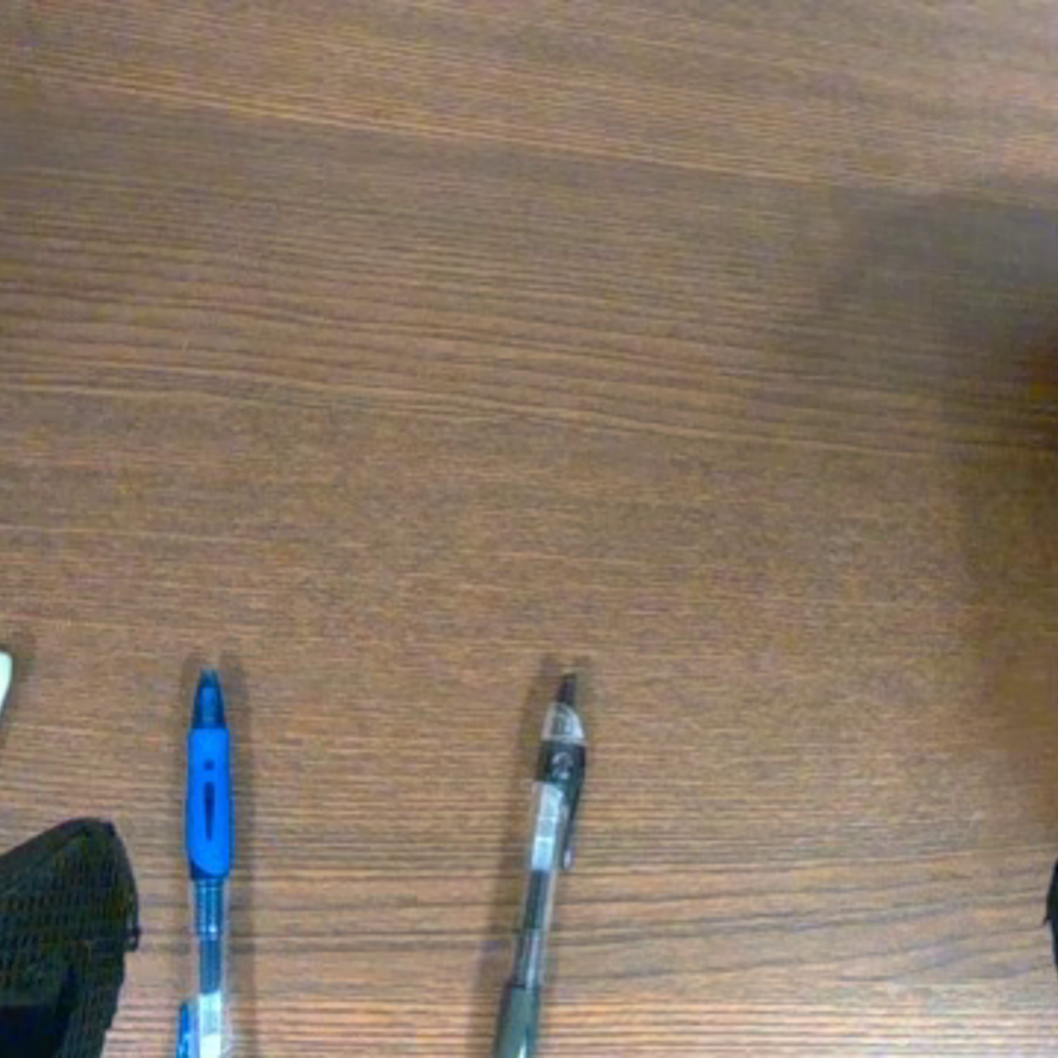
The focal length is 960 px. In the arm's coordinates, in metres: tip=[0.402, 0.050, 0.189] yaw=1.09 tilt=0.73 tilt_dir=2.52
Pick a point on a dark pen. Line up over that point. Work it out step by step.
Dark pen: at (562, 736)
Where the gripper would land: (519, 813)
Error right in the image ≈ 0.012 m
Error up in the image ≈ 0.022 m
Image right, in the arm's axes = (cos(yaw), sin(yaw)) = (cos(1.09), sin(1.09)) = (0.462, 0.887)
Image up, in the arm's axes = (-sin(yaw), cos(yaw)) = (-0.887, 0.462)
Move = error right × image right + error up × image up = 0.012 × (0.462, 0.887) + 0.022 × (-0.887, 0.462) = (-0.014, 0.021) m
Target = tip + move = (0.402, 0.050) + (-0.014, 0.021) = (0.388, 0.071) m
Length of the move = √((-0.014)² + 0.021²) = 0.025 m
Already lined up (within 0.02 m)? 0.025 ≥ 0.02, so no
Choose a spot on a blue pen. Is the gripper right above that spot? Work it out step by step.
Blue pen: at (210, 856)
Where the gripper would land: (519, 813)
Error right in the image ≈ -0.085 m
Error up in the image ≈ -0.012 m
Image right, in the arm's axes = (cos(yaw), sin(yaw)) = (cos(1.09), sin(1.09)) = (0.462, 0.887)
Image up, in the arm's axes = (-sin(yaw), cos(yaw)) = (-0.887, 0.462)
Move = error right × image right + error up × image up = -0.085 × (0.462, 0.887) + (-0.012) × (-0.887, 0.462) = (-0.029, -0.081) m
Target = tip + move = (0.402, 0.050) + (-0.029, -0.081) = (0.373, -0.031) m
Length of the move = √((-0.029)² + (-0.081)²) = 0.086 m
Lined up (within 0.02 m)? 0.086 ≥ 0.02, so no
